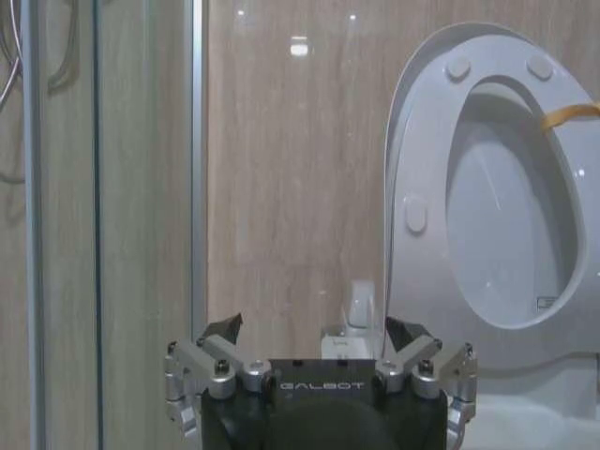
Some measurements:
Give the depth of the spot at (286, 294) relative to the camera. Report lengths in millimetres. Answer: 779 mm.
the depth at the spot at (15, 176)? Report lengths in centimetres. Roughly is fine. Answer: 78 cm.
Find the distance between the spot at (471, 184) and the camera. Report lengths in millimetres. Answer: 533 mm.
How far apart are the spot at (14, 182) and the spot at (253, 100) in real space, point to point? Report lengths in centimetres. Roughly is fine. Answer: 64 cm.
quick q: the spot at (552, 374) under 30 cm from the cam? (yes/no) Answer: No.
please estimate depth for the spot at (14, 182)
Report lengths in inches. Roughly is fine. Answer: 31 in.
